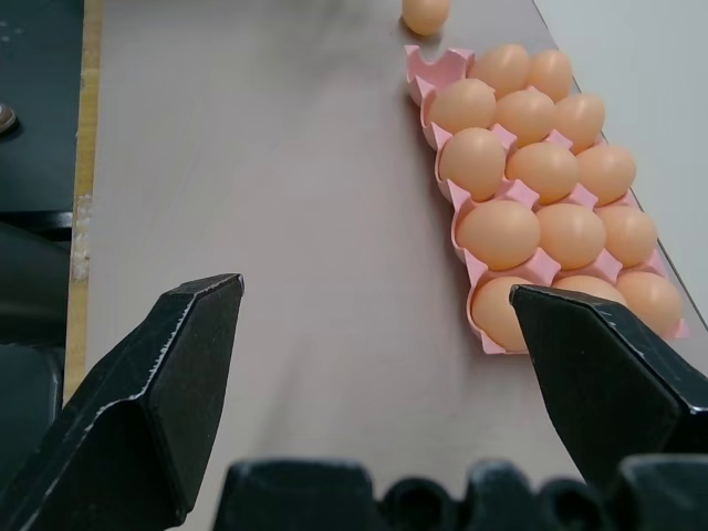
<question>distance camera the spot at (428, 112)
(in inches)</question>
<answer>11.5</answer>
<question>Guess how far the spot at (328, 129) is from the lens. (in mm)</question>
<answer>296</answer>
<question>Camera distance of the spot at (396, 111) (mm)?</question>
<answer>322</answer>
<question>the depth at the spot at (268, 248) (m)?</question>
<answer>0.244</answer>
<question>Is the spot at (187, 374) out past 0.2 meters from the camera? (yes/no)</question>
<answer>no</answer>
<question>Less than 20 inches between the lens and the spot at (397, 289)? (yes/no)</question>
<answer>yes</answer>
